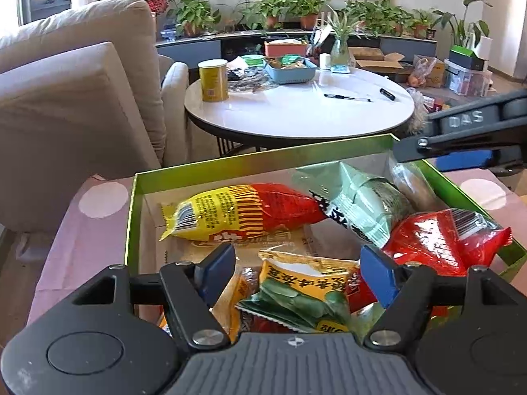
Q: The green snack bag at (x=364, y=202): how wide? [centimetres]
A: 4.1 centimeters
Q: How much distance separates the camera from the green snack bag at (x=364, y=202)? [centimetres]
A: 20.2 centimeters
Q: How far off is the green-rimmed box from whoever took this picture? [centimetres]
A: 25.9 centimeters
